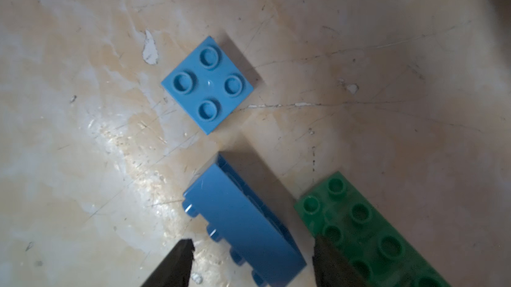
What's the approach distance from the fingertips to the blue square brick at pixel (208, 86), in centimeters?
4 centimeters
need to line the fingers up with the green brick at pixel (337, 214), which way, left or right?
Right
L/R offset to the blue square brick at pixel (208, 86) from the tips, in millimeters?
Left: 21 millimeters
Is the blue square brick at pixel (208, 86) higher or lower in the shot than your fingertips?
Higher
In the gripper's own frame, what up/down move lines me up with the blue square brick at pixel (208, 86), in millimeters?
Up: 64 millimeters
